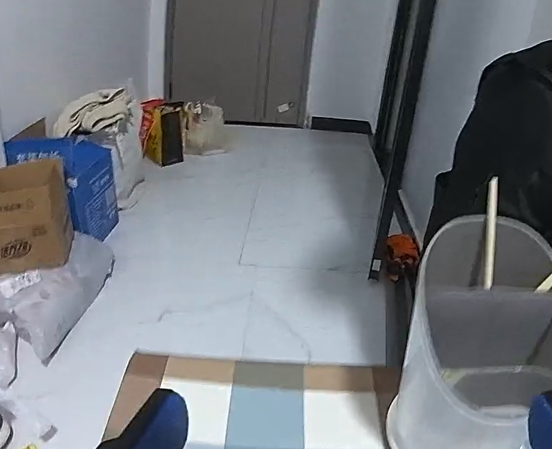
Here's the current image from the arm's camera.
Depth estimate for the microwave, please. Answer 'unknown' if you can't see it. unknown
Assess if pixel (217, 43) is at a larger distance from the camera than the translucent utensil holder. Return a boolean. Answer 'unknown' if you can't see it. True
